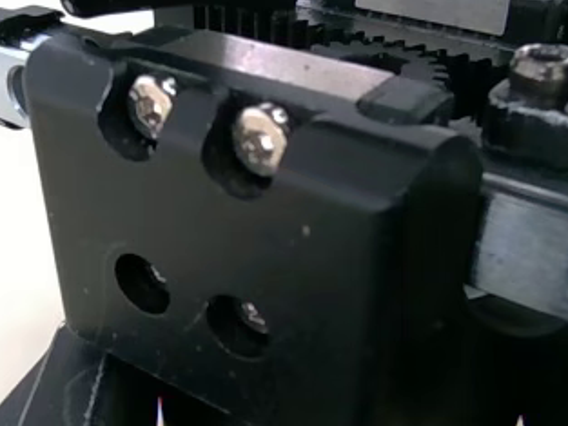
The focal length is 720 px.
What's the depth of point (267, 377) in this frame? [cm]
Estimated at 5.9 cm.
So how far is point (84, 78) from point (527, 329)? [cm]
4.3 cm or so.
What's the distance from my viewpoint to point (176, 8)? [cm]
Looks like 8.3 cm.
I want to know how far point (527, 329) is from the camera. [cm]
Point (527, 329) sits about 6.1 cm away.
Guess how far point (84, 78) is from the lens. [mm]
Roughly 60 mm from the viewpoint.
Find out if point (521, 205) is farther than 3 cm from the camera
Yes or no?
Yes.
